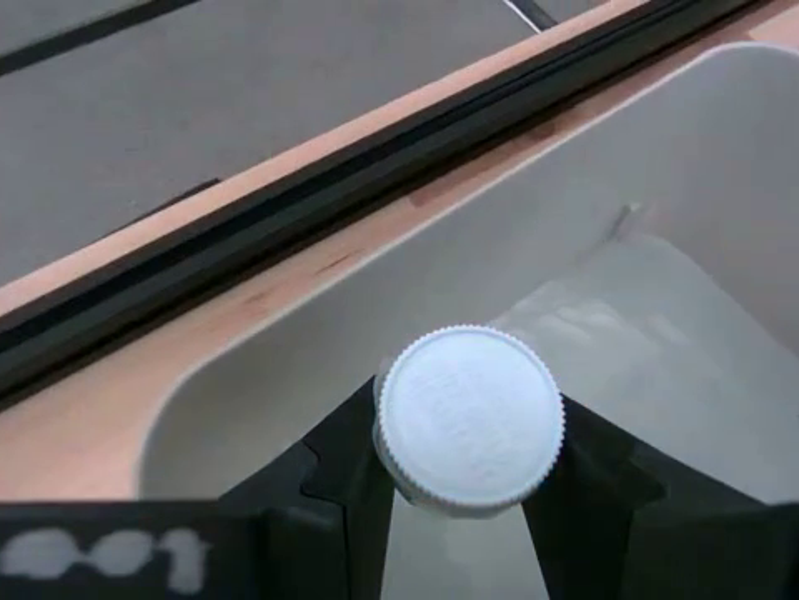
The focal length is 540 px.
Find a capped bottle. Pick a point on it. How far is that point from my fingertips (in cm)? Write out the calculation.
Where the fingertips would meet: pixel (459, 400), depth: about 11.0 cm
Capped bottle: pixel (470, 419), depth: about 7.6 cm
Ahead = object depth - fingertip depth = 7.6 - 11.0 = -3.4 cm
Right of the fingertips: about -0.1 cm
Down from the fingertips: about -0.3 cm
Straight-line distance = sqrt(ahead^2 + right^2 + down^2) = sqrt((-3.4)^2 + (-0.1)^2 + (-0.3)^2) = 3.4 cm
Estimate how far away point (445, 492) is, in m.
0.071
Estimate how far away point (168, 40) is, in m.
1.413
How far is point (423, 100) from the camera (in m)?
0.224
